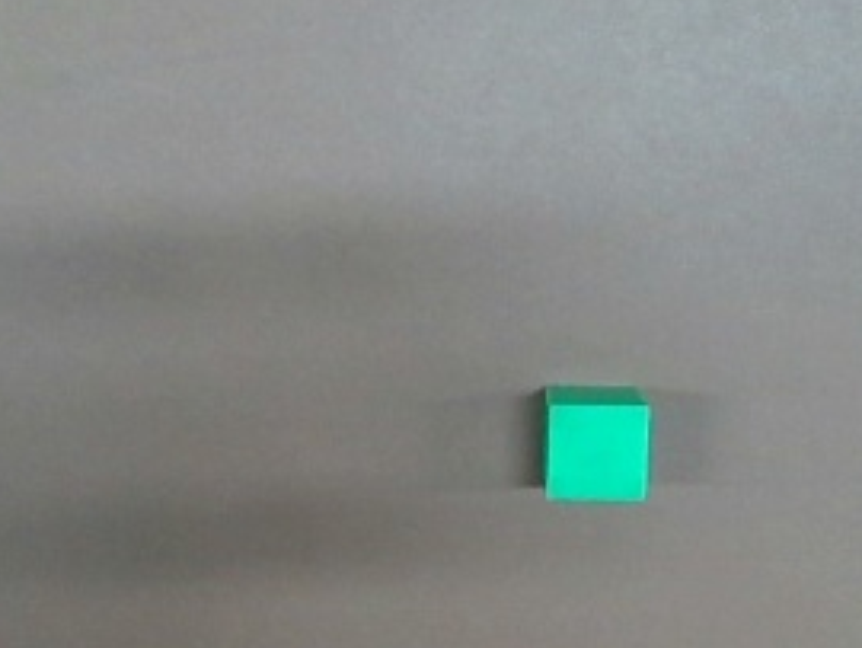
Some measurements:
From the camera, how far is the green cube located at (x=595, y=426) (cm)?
Approximately 43.7 centimetres.
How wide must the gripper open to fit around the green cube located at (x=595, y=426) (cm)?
Close to 3.6 centimetres.
